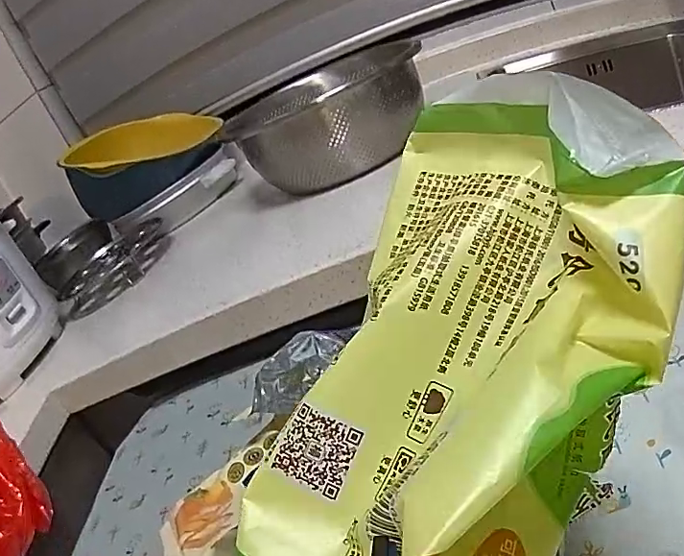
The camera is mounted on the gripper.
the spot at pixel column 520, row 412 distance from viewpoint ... 0.116 meters
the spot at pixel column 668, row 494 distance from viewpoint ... 0.259 meters
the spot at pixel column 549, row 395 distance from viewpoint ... 0.116 meters
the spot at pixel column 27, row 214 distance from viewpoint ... 1.168 meters
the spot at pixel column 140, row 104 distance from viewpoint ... 1.090 meters
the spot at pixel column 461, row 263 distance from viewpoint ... 0.146 meters
